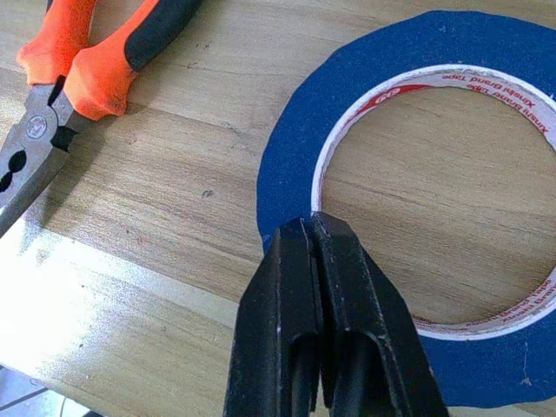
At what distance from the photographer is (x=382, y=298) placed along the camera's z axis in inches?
2.52

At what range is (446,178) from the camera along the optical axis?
0.112m

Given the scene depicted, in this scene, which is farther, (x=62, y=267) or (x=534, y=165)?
(x=62, y=267)

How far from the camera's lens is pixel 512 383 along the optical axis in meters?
0.093

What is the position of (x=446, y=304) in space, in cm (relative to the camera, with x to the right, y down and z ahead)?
(5.5, 3.0, 10.8)

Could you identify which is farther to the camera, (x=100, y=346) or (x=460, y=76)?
(x=100, y=346)

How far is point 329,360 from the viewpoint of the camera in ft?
0.199

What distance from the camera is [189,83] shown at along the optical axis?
132 millimetres

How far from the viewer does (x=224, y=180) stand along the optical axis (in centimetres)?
12.7

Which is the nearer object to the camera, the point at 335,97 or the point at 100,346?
the point at 335,97

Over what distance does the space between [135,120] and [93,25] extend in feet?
0.152

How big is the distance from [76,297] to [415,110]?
0.145m

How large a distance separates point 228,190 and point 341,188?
0.135 ft

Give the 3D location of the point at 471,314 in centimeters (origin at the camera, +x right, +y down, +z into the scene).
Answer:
(6.2, 3.3, 10.6)

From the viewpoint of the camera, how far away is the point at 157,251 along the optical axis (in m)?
0.129

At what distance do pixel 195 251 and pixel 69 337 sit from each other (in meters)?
0.062

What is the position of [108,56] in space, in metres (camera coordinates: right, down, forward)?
(-0.059, -0.055, 0.118)

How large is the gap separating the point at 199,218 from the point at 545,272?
11.6 centimetres

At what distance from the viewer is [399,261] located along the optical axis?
0.366 feet

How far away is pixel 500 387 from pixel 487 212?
52mm

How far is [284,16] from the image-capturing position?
0.429ft
